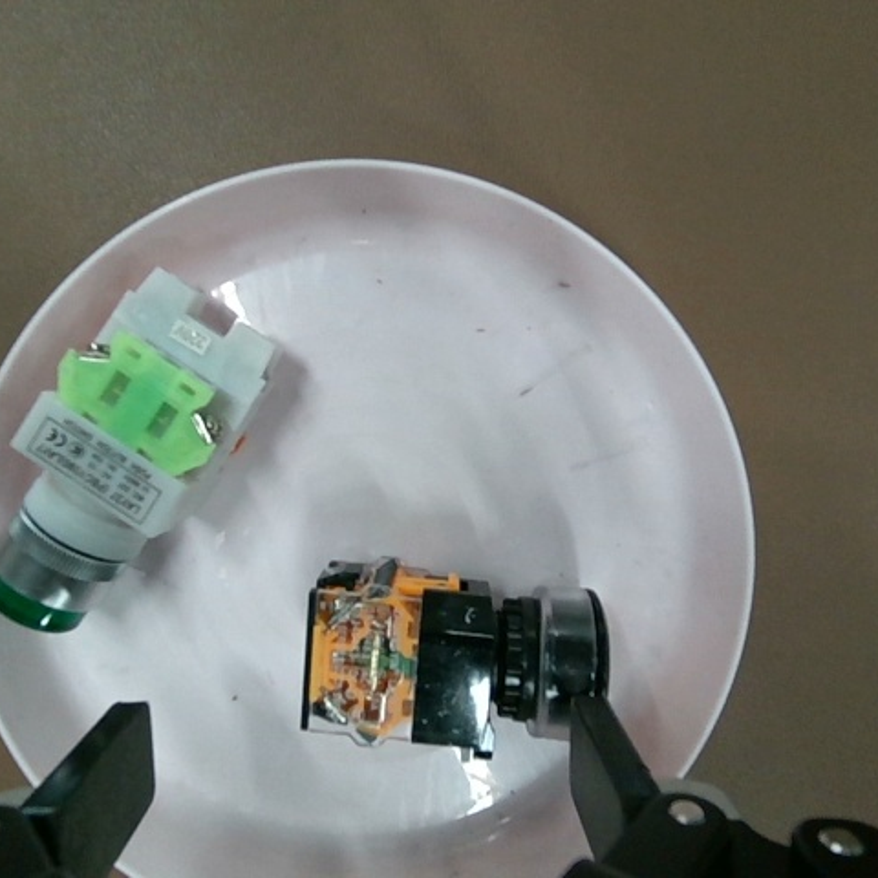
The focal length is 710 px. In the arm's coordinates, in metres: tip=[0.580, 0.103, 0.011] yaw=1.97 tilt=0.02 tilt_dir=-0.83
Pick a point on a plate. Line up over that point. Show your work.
Plate: at (491, 410)
Going straight down, the gripper lands at: (365, 714)
Error right in the image ≈ 0.031 m
Error up in the image ≈ 0.069 m
Image right, in the arm's axes = (cos(yaw), sin(yaw)) = (cos(1.97), sin(1.97)) = (-0.389, 0.921)
Image up, in the arm's axes = (-sin(yaw), cos(yaw)) = (-0.921, -0.389)
Move = error right × image right + error up × image up = 0.031 × (-0.389, 0.921) + 0.069 × (-0.921, -0.389) = (-0.076, 0.002) m
New position = tip + move = (0.580, 0.103) + (-0.076, 0.002) = (0.504, 0.105) m
Distance to move = √((-0.076)² + 0.002²) = 0.076 m
Lined up before moving (within 0.02 m)? 0.076 ≥ 0.02, so no
